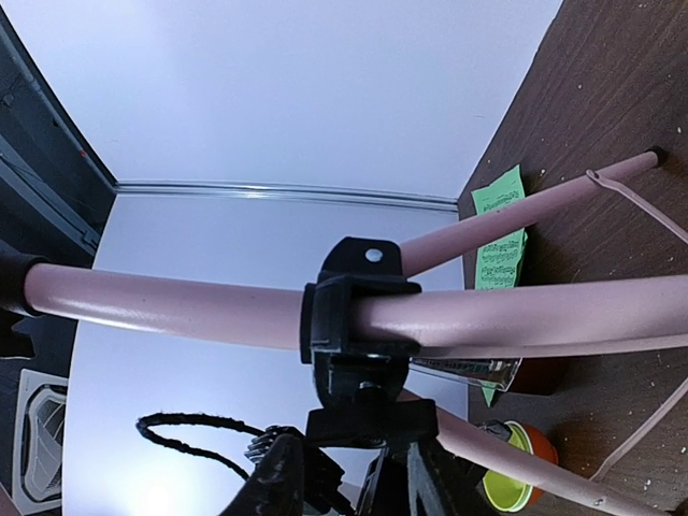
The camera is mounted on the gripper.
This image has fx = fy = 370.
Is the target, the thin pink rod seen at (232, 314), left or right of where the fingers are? Left, judging by the image.
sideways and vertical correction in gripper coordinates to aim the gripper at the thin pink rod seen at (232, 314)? It's 0.034 metres to the left and 0.034 metres up in the gripper's frame.
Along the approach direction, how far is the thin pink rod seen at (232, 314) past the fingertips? I'd say 0.019 metres.
